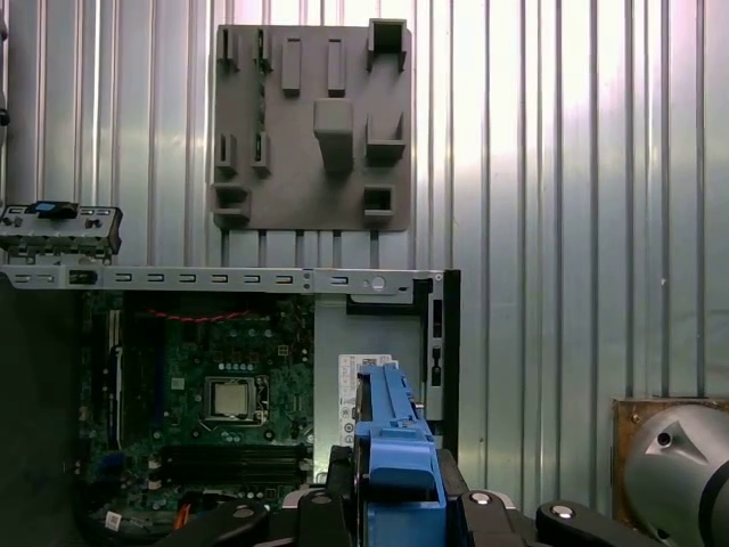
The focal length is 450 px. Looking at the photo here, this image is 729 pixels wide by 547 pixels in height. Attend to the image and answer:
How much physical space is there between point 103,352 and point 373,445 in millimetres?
424

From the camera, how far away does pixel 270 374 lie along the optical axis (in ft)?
1.51

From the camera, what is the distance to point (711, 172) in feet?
1.61

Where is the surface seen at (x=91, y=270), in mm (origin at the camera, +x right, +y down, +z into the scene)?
(-186, -6, 305)

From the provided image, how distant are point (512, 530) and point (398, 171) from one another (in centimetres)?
41.6

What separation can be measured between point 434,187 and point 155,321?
0.32 metres

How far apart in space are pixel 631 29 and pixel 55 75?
628 millimetres

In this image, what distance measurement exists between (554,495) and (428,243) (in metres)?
0.30

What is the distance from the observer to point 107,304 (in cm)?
45.8

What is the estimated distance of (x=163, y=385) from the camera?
456 mm

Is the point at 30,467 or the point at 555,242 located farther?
the point at 555,242

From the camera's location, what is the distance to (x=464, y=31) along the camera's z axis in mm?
487

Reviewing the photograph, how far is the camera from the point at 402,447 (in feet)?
0.41

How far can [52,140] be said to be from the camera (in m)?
0.47

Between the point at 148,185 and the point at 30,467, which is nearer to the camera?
the point at 30,467

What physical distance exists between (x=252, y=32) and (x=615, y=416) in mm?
563

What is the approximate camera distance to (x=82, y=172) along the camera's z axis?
47.5 centimetres

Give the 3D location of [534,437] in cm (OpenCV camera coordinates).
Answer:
(18.4, 17.1, 48.4)

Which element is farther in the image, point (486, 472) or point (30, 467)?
point (486, 472)

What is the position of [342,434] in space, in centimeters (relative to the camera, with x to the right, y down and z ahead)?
(-1.6, 11.1, 32.1)

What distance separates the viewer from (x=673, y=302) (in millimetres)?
489
